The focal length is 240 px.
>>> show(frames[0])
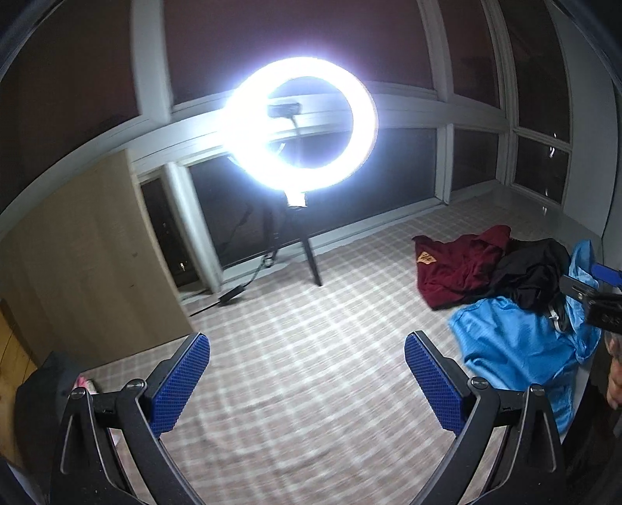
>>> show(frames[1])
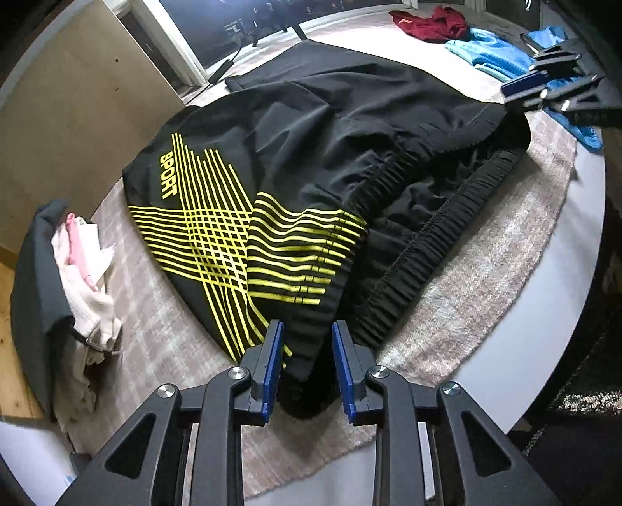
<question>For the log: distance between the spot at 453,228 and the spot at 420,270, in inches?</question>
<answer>1.8 in.</answer>
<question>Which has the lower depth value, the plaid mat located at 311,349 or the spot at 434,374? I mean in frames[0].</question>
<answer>The spot at 434,374.</answer>
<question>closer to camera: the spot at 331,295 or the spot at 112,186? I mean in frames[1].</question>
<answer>The spot at 331,295.</answer>
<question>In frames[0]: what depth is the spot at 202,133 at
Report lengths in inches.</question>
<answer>15.0 in.</answer>
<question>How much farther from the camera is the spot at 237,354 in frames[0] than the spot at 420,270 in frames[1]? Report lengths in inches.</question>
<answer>10.2 in.</answer>
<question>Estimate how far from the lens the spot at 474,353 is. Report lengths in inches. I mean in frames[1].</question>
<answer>4.6 in.</answer>
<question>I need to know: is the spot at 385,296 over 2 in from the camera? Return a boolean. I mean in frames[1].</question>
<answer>True</answer>
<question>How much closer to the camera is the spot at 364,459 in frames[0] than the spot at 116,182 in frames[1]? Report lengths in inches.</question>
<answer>4.2 in.</answer>
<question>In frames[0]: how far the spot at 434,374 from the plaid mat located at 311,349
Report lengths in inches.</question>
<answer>13.5 in.</answer>
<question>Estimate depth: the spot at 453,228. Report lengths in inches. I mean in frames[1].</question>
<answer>6.0 in.</answer>
